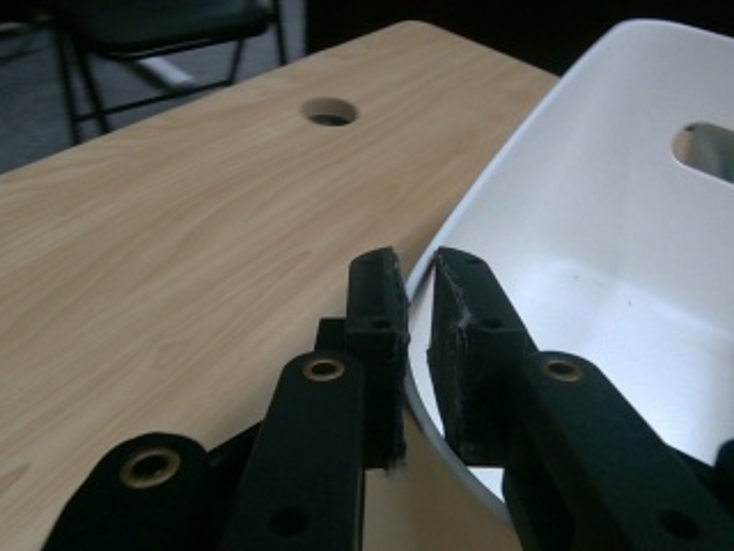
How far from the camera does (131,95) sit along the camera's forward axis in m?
1.47

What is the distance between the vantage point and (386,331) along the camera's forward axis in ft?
0.25

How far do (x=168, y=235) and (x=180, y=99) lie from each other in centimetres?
131.4

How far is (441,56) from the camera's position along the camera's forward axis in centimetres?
53.5

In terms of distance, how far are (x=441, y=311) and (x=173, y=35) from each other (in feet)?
3.30

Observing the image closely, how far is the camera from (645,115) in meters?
0.24

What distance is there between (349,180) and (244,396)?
0.19m

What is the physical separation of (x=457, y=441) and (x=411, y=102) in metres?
0.42

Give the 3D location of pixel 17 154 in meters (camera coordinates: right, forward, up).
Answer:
(-0.906, 1.280, 0.312)

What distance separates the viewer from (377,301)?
8.6cm

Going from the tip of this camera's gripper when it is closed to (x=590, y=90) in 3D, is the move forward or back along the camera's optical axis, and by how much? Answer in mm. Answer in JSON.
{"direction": "forward", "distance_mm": 113}

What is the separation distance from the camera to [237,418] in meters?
0.23

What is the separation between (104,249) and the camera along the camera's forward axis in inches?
11.47

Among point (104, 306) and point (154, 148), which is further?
point (154, 148)

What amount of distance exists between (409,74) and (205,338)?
1.164 ft

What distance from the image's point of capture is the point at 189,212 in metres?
0.32

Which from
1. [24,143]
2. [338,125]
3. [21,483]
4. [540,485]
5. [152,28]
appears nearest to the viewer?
[540,485]

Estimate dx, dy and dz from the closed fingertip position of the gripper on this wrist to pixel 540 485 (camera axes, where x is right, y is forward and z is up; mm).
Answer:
(13, -48, -20)

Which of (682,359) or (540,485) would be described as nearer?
(540,485)

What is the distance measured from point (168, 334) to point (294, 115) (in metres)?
0.23

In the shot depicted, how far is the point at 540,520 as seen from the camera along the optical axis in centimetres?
6.4

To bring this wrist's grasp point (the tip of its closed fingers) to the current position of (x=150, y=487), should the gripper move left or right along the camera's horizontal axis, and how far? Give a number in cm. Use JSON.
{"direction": "left", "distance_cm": 3.4}

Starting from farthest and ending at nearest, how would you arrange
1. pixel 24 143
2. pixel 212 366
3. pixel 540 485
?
pixel 24 143 → pixel 212 366 → pixel 540 485

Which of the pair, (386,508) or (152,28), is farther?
(152,28)

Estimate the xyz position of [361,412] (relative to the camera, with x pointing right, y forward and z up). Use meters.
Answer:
(-0.001, 0.063, -0.017)

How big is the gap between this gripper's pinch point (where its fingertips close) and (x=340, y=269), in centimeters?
19.0

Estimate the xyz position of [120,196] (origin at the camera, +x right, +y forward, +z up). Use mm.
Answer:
(-162, 325, 52)
